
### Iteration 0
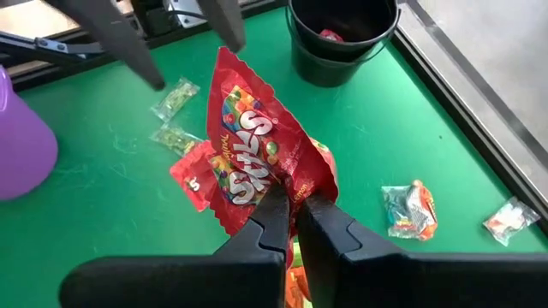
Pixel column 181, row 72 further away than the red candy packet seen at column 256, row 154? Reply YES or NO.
YES

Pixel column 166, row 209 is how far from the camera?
From where the picture was taken, pixel column 166, row 209 is about 36.6 cm away.

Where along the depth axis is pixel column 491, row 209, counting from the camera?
The distance between the lens and pixel column 491, row 209 is 39.1 cm.


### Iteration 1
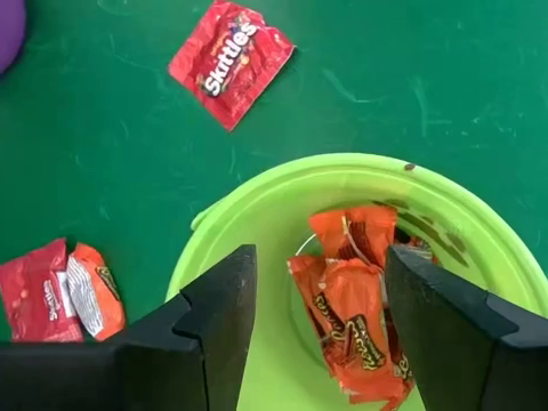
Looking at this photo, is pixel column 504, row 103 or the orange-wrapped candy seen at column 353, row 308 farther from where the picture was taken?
Given pixel column 504, row 103 and the orange-wrapped candy seen at column 353, row 308, the farther one from the lens is pixel column 504, row 103.

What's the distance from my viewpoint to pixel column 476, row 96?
The camera's distance to pixel column 476, row 96 comes out to 22.9 cm.

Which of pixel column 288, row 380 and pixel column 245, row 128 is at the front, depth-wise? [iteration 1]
Of pixel column 288, row 380 and pixel column 245, row 128, the shallower in depth is pixel column 288, row 380.

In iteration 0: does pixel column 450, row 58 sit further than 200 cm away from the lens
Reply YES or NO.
NO

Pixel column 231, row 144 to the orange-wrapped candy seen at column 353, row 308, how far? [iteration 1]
Measured in 3D, the distance from pixel column 231, row 144 to the orange-wrapped candy seen at column 353, row 308 is 15.3 cm.

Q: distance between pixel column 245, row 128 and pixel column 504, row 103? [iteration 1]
A string stretched from pixel column 245, row 128 to pixel column 504, row 103 would measure 17.5 cm.

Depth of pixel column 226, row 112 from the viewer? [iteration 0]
Pixel column 226, row 112 is at a depth of 11.6 cm.

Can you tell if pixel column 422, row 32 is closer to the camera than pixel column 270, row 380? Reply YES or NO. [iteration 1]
NO

